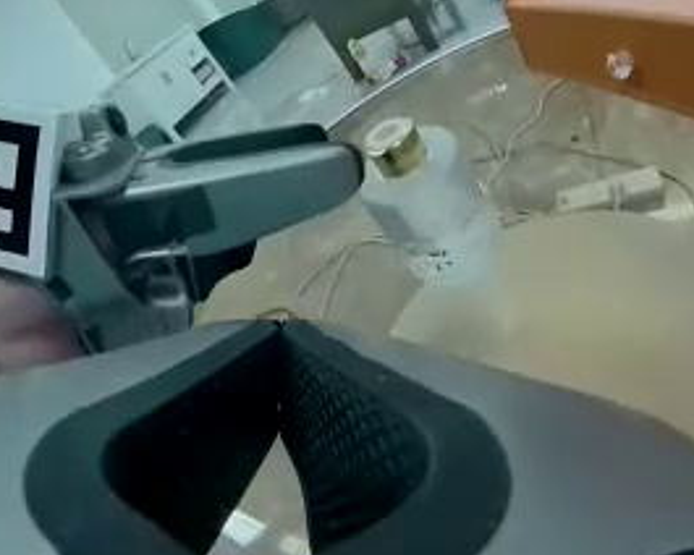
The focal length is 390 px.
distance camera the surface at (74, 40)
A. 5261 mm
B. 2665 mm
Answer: B
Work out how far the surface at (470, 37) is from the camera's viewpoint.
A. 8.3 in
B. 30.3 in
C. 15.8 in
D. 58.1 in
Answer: D
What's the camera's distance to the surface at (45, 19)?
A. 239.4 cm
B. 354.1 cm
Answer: A
